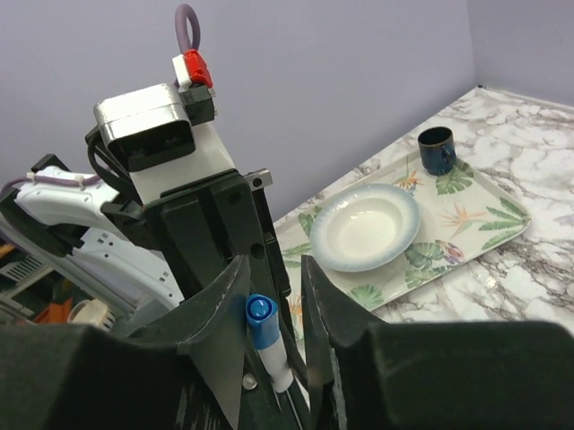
Question: As a shutter curtain closes across the frame starting from the right, which is hidden last, the dark mug or the blue cap located at (262, 313)?
A: the blue cap
B: the dark mug
Answer: A

Question: From the camera's angle, does the blue cap located at (262, 313) head right if it's pushed at the dark mug?
A: no
B: yes
Answer: B

Question: If a sonar at the camera pinged, whose echo would come back last, the blue cap located at (262, 313) or the dark mug?
A: the dark mug
B: the blue cap
Answer: A

Question: In a depth map where nearer surfaces are rendered brighter, which of the blue cap located at (262, 313) or the dark mug would appear brighter?
A: the dark mug
B: the blue cap
Answer: B

Question: Assuming x increases rightward, does the rectangular leaf-print tray located at (469, 215) have a larger x-coordinate than the image's centre pixel?
A: no
B: yes
Answer: B

